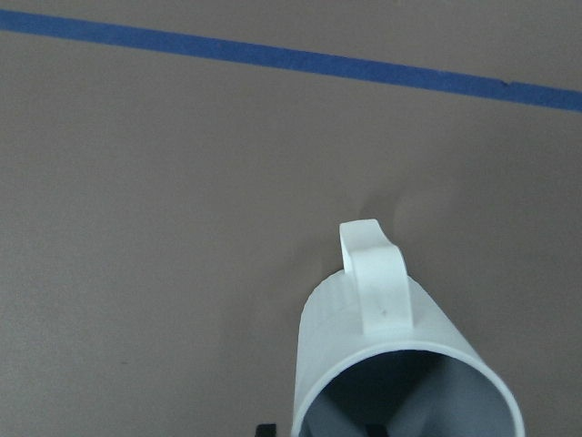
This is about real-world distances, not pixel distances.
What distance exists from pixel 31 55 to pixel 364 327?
0.21 m

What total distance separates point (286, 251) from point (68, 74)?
0.479 ft

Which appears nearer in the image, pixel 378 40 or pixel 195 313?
pixel 378 40

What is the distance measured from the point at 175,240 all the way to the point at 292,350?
9.2cm

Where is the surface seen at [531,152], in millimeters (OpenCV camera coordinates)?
(124, -35, 218)

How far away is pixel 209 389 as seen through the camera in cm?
25.2

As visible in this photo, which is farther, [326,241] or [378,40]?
[326,241]

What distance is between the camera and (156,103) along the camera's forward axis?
219 mm

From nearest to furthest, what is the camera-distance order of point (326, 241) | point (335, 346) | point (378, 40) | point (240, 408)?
point (335, 346)
point (378, 40)
point (326, 241)
point (240, 408)

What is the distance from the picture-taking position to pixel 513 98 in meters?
0.21

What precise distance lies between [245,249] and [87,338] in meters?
0.11

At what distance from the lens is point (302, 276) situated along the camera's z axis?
23.5 centimetres

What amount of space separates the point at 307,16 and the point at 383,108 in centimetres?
5.9

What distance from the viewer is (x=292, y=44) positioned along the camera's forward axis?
211 mm

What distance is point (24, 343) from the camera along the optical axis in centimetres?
24.9

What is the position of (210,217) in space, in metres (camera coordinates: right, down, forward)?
(-0.044, -0.002, 0.230)

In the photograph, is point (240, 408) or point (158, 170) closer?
point (158, 170)

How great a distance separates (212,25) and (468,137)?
0.465 feet

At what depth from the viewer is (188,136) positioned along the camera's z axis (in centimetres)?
22.1

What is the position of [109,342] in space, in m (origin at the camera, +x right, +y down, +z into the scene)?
(-0.106, 0.071, 0.247)

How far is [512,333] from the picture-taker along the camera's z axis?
23.9cm

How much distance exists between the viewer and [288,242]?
0.760ft

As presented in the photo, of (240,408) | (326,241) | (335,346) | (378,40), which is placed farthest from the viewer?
(240,408)
